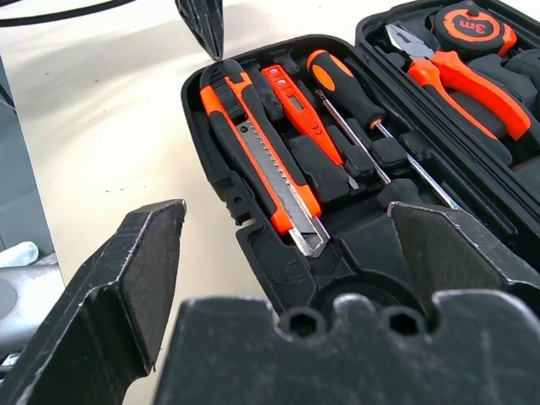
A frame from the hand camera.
Prompt: Estimate the real-world distance between point (207, 84) and point (284, 70).
Response: ~5.9 centimetres.

Prompt: Estimate the real-world distance between point (399, 171) and point (19, 277).
Response: ~37.4 centimetres.

Prompt: Estimate the real-world distance between point (324, 103) and point (222, 87).
Response: ~7.1 centimetres.

Prompt: the depth at point (19, 277)?
Response: ~34.1 centimetres.

Prompt: What's the camera depth reading for point (222, 87)?
Response: ~22.7 centimetres.

Prompt: At what distance from the camera does point (284, 70) appear?
Response: ~24.8 centimetres.

Prompt: How far away from the viewer does point (399, 171) sit?
Response: ~20.7 centimetres.

